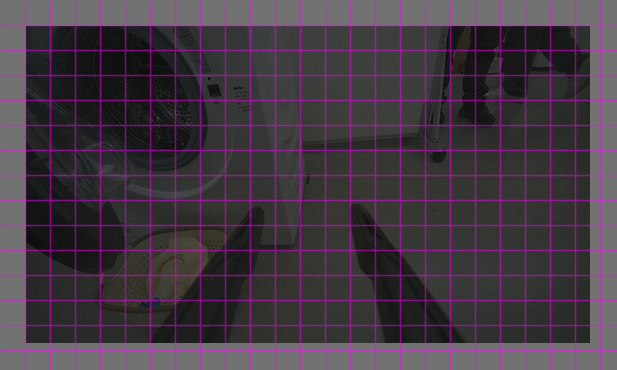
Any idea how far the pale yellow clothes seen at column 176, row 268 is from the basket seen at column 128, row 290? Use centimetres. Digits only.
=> 12.8
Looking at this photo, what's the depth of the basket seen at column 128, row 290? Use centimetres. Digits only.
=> 52.2
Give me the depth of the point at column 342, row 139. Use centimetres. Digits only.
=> 112.7
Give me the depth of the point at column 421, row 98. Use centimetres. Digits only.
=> 100.5
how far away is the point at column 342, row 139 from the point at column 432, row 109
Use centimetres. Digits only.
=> 44.2
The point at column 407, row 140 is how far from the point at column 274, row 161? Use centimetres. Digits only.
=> 95.2
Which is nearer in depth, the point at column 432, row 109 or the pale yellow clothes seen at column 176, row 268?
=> pale yellow clothes seen at column 176, row 268
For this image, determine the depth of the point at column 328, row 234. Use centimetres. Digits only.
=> 69.6
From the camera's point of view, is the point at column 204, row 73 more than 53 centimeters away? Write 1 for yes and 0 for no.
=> 0
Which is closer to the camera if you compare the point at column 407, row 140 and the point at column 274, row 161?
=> point at column 274, row 161
